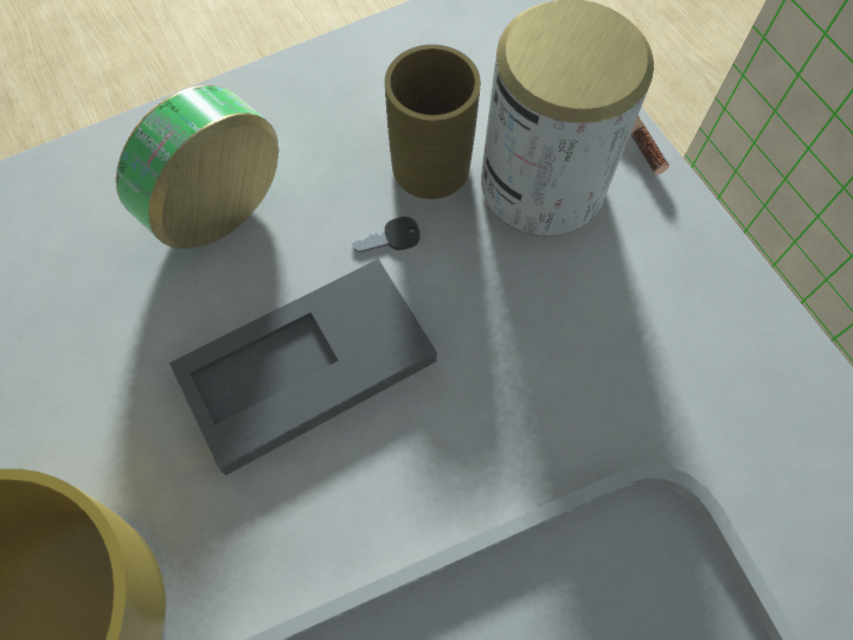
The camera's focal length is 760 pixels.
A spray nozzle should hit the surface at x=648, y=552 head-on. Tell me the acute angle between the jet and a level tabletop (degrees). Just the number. 90
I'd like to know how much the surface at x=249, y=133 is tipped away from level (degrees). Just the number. 90
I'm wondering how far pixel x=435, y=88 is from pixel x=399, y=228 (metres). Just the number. 0.081
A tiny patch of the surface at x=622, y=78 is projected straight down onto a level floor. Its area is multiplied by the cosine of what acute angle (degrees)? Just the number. 0
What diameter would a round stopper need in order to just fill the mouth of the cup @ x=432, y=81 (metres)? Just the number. 0.044
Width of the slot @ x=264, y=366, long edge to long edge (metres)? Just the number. 0.032
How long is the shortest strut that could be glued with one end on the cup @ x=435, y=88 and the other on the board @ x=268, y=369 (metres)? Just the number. 0.053
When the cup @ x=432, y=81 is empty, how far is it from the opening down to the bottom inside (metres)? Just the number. 0.071
